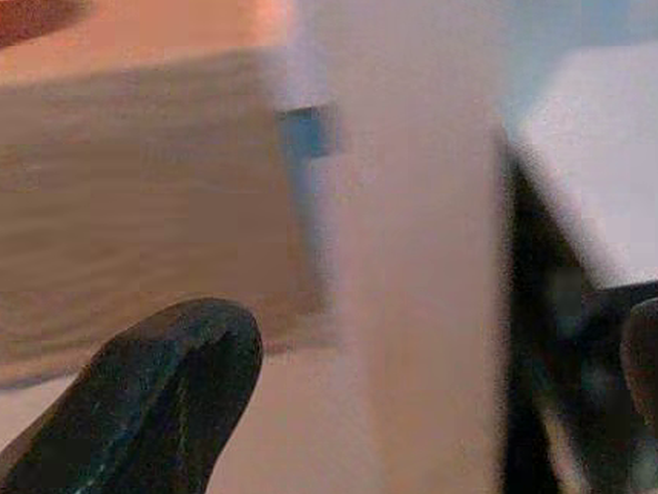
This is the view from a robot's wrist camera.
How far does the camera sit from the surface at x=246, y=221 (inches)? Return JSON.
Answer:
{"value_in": 13.0}
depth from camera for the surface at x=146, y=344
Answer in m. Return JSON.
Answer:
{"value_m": 0.076}
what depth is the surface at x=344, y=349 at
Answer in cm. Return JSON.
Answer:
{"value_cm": 39.5}
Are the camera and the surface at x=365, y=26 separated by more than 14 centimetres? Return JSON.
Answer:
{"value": true}
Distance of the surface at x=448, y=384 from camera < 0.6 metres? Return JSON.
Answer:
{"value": true}
